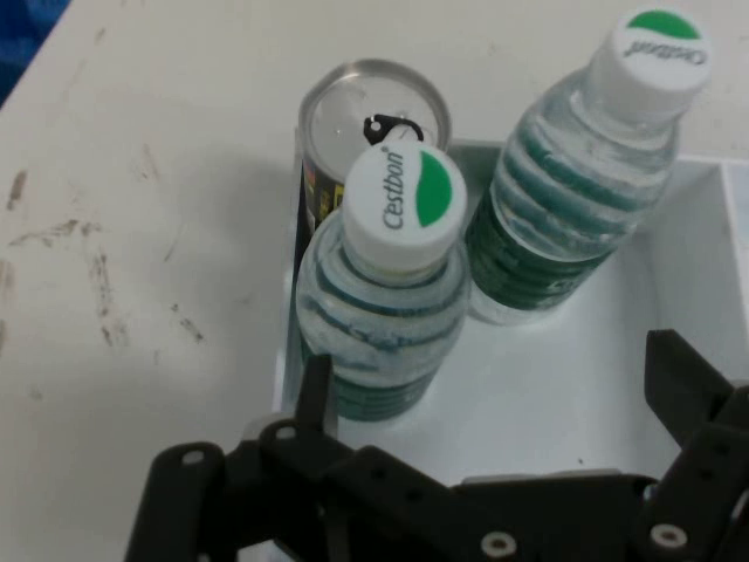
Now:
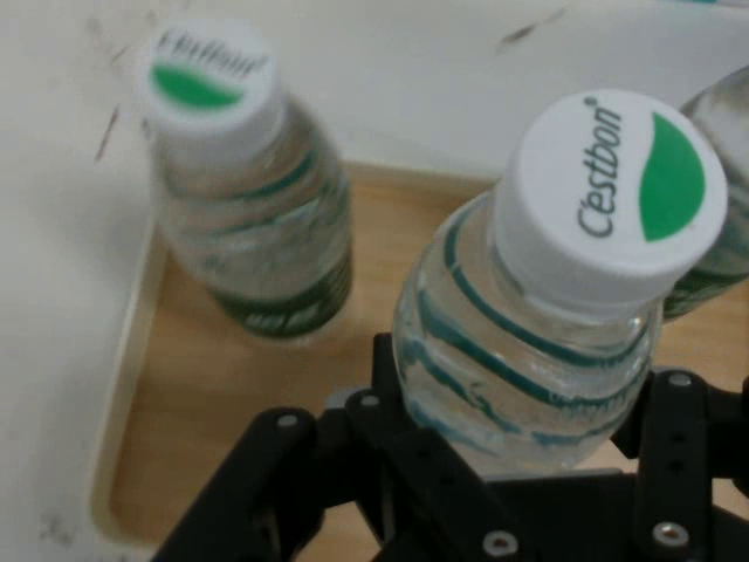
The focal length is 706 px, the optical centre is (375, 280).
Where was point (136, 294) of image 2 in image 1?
out of view
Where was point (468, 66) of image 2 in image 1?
out of view
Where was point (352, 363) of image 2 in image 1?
out of view
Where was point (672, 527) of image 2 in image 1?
on the gripper
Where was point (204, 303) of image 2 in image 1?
out of view
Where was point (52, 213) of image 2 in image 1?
out of view
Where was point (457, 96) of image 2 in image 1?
out of view
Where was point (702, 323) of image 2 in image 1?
out of view
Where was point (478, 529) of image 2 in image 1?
on the gripper
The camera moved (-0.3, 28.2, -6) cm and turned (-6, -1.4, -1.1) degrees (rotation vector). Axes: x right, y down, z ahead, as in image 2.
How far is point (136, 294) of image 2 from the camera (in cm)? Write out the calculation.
Same point in image 1: out of view, so can't triangulate
Estimated depth ≈ 32.1 cm
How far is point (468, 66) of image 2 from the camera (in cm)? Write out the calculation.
Same point in image 1: out of view, so can't triangulate
Estimated depth ≈ 38.3 cm
